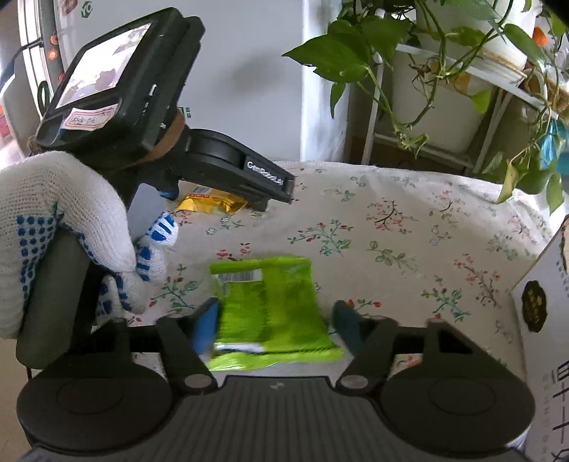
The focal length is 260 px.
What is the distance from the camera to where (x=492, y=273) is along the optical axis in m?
0.179

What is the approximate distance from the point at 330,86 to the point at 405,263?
0.262m

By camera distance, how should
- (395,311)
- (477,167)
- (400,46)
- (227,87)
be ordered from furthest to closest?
1. (477,167)
2. (227,87)
3. (400,46)
4. (395,311)

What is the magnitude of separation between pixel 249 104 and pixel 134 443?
0.992ft

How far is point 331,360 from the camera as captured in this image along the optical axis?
0.131 metres

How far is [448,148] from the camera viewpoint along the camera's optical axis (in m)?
0.445

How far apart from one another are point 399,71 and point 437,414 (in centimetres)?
54.4

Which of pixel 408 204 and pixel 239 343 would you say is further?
pixel 408 204

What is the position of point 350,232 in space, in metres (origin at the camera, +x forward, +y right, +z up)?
(0.219, 0.062, 0.009)

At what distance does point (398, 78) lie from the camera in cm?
40.1

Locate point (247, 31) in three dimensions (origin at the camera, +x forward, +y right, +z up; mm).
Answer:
(202, -30, 213)

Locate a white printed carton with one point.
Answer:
(544, 320)

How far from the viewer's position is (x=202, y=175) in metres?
0.142

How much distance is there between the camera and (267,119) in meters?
0.274

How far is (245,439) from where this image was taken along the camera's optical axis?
0.039 meters

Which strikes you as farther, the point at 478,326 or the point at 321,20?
the point at 321,20

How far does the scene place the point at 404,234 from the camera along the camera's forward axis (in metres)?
0.215

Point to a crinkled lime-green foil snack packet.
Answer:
[274, 309]

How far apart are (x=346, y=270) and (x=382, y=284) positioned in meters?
0.028
